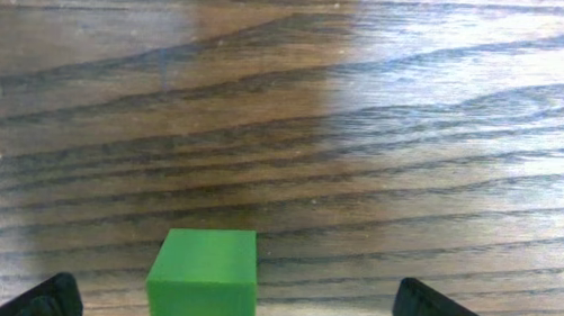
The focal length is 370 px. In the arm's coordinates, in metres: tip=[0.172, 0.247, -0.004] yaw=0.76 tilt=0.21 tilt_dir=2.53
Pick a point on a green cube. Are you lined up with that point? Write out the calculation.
Green cube: at (204, 296)
Spot straight below the gripper: (235, 296)
Offset right in the picture ≈ -0.007 m
Offset up in the picture ≈ 0.008 m
Picture right, in the arm's axes = (cos(yaw), sin(yaw)) = (cos(0.76), sin(0.76)) = (0.725, 0.689)
Picture up, in the arm's axes = (-sin(yaw), cos(yaw)) = (-0.689, 0.725)
Move = offset right · picture right + offset up · picture up = -0.007 · (0.725, 0.689) + 0.008 · (-0.689, 0.725) = (-0.011, 0.001) m
Target = tip + move = (0.172, 0.247) + (-0.011, 0.001) = (0.161, 0.248) m
Distance to move = √((-0.011)² + 0.001²) = 0.011 m
Lined up (within 0.02 m)? 0.011 < 0.02, so yes
